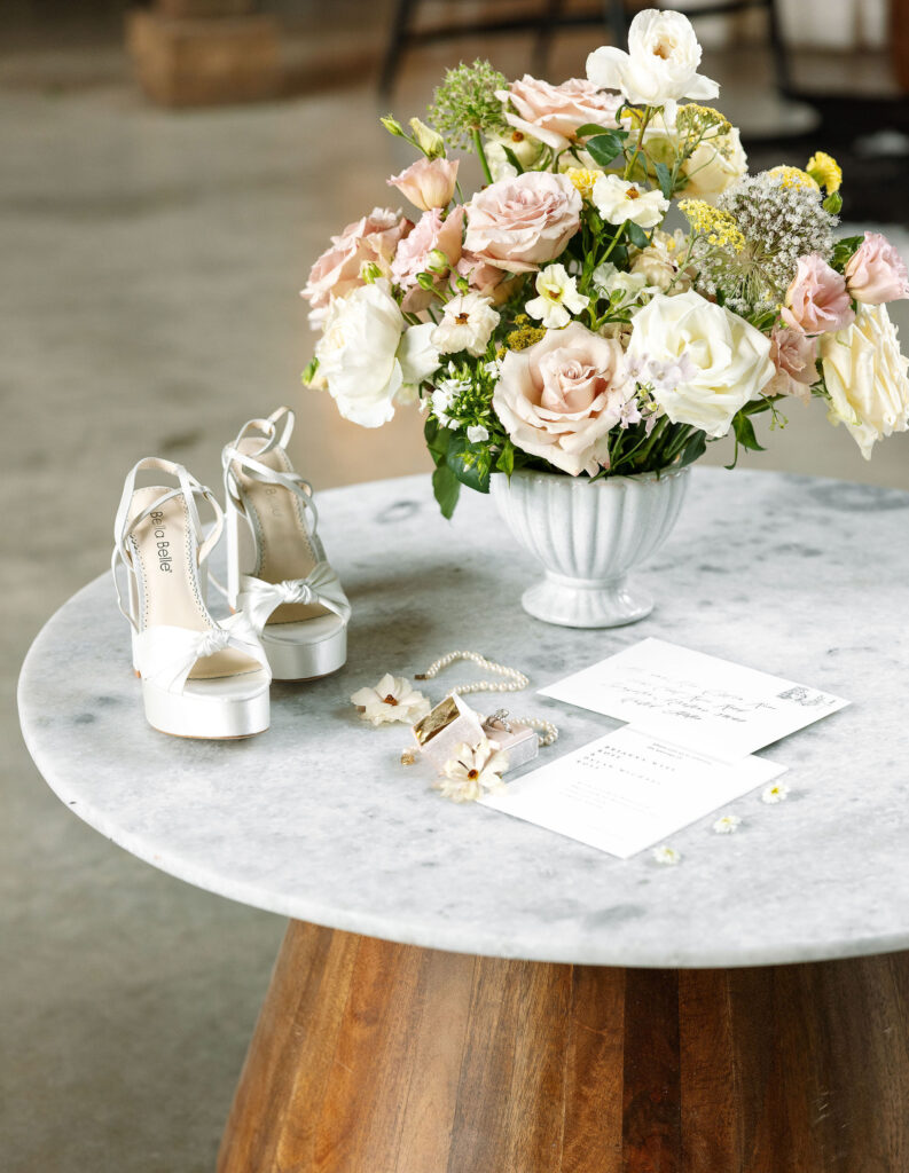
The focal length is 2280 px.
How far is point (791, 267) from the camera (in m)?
1.588
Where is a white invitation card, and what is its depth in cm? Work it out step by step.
Pixel: (696, 698)
Opposite edges: (542, 689), (848, 702)
Size in the image = sqrt((848 - 542)**2 + (702 - 689)**2) = 306 px
Real size ~ 22.0 cm
Distance from the camera = focal length * real size / size in the image = 2280 * 22.0 / 306 = 163.9 cm
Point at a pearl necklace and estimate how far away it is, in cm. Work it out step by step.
Pixel: (493, 686)
Opposite edges: (440, 655), (558, 731)
Size in the image = sqrt((558 - 440)**2 + (731 - 655)**2) = 140 px
Real size ~ 10.2 cm
Distance from the camera = focal length * real size / size in the image = 2280 * 10.2 / 140 = 166.1 cm
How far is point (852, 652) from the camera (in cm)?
171.0
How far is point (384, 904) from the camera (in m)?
1.408
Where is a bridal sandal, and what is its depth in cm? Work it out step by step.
Pixel: (180, 616)
Opposite edges: (140, 461), (220, 735)
Size in the image = sqrt((220 - 140)**2 + (735 - 461)**2) = 285 px
Real size ~ 20.6 cm
Distance from the camera = focal length * real size / size in the image = 2280 * 20.6 / 285 = 164.8 cm
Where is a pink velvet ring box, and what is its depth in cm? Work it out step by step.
Pixel: (471, 733)
Opposite edges: (414, 726), (538, 742)
Size in the image = sqrt((538 - 414)**2 + (742 - 726)**2) = 125 px
Real size ~ 8.6 cm
Distance from the camera = focal length * real size / size in the image = 2280 * 8.6 / 125 = 156.9 cm
